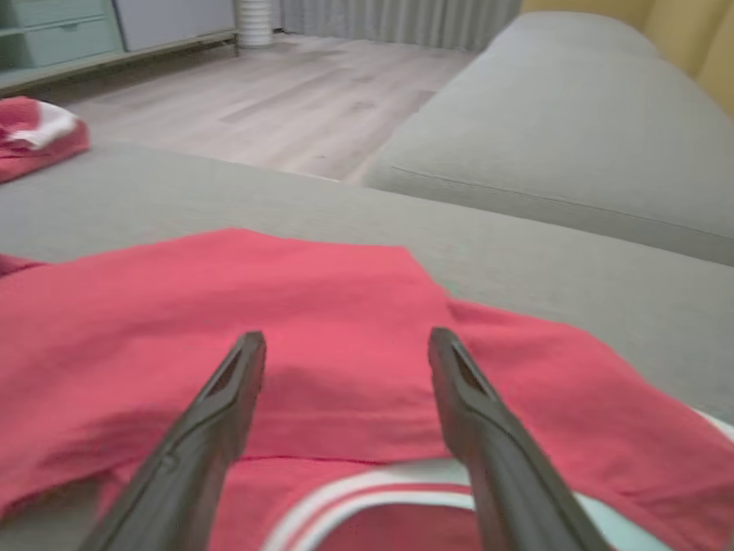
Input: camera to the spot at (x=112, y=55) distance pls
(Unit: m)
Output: 1.95 metres.
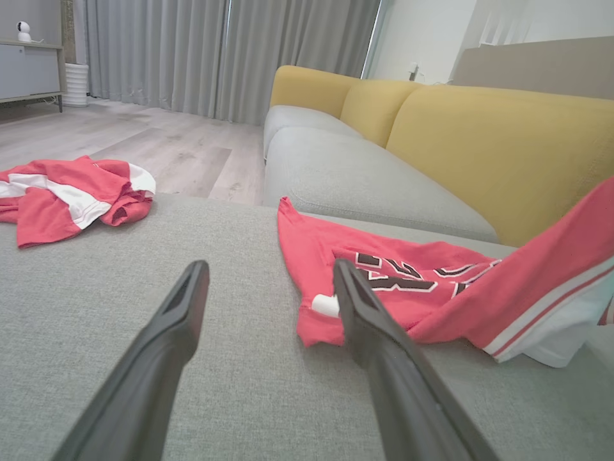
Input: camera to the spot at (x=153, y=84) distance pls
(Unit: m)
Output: 3.34 metres.
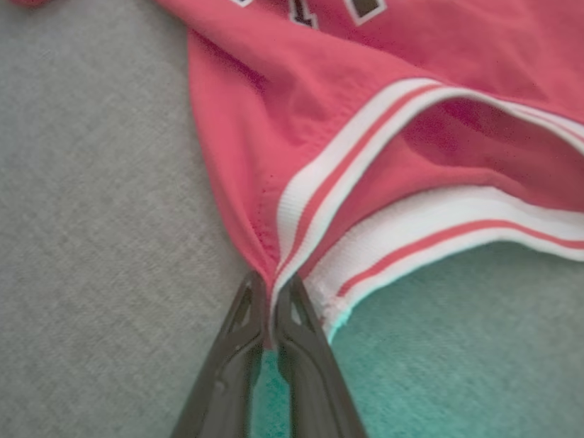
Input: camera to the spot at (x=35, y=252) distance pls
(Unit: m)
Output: 0.10 metres.
